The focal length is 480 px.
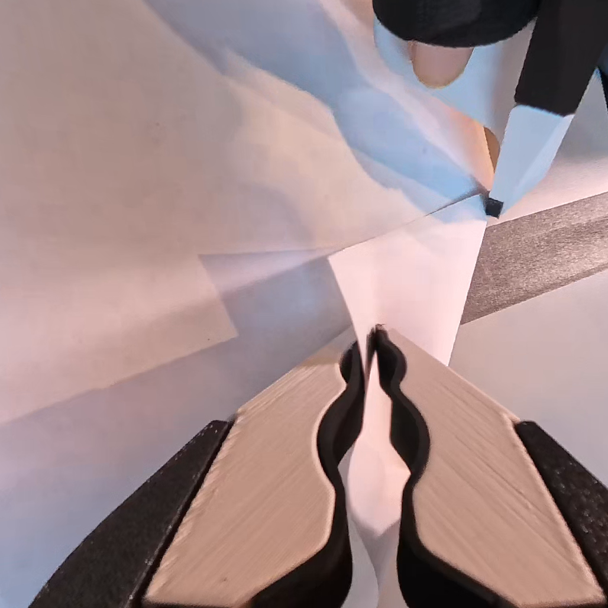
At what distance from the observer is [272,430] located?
0.307 ft

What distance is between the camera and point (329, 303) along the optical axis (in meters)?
0.153

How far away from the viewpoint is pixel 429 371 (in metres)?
0.108

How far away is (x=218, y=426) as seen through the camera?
0.315 feet

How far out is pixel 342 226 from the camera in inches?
6.23

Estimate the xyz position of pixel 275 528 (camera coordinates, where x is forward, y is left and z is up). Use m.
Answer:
(0.071, 0.004, -0.035)

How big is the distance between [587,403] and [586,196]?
9.4 cm

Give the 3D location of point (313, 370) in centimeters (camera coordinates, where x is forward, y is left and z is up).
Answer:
(11.3, -0.3, -1.7)

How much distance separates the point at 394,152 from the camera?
0.558 feet

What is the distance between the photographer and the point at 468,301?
174 mm

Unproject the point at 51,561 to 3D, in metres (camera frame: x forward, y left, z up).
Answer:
(0.115, 0.059, -0.062)

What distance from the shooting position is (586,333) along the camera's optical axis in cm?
19.8

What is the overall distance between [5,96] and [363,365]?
0.347 ft

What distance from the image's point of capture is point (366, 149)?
16.6 centimetres
